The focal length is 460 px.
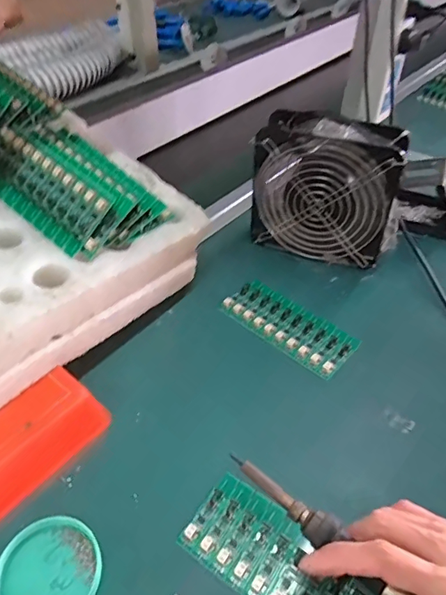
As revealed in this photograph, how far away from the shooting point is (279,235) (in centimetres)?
53.8

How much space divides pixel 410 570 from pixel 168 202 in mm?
368

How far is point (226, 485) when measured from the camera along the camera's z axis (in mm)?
354

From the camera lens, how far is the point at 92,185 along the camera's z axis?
0.394 m

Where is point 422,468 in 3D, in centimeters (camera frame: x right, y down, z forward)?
(21.2, 18.1, 48.8)

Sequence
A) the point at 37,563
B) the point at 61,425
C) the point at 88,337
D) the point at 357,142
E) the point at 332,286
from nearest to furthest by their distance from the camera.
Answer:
the point at 37,563, the point at 61,425, the point at 88,337, the point at 357,142, the point at 332,286

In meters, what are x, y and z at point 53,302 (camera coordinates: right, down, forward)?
(-0.131, 0.004, 0.356)

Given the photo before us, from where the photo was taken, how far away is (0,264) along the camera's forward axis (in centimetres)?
37.5

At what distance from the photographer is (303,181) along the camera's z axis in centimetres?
48.3

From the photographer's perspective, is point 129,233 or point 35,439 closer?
point 35,439

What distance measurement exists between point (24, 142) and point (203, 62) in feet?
2.234

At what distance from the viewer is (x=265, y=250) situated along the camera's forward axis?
559mm

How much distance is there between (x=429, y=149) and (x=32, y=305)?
3.171 feet

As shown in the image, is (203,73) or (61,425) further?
(203,73)

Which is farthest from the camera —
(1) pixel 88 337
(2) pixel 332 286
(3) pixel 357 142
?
(2) pixel 332 286

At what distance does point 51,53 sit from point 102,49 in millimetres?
97

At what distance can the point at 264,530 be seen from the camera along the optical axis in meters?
0.325

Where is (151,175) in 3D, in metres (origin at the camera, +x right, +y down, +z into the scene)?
(-0.076, -0.130, 0.488)

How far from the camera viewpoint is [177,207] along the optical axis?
0.470m

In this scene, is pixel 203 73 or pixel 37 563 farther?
pixel 203 73

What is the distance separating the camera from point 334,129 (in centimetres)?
44.5

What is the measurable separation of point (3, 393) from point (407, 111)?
0.933 metres

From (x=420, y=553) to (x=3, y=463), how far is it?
0.281 meters
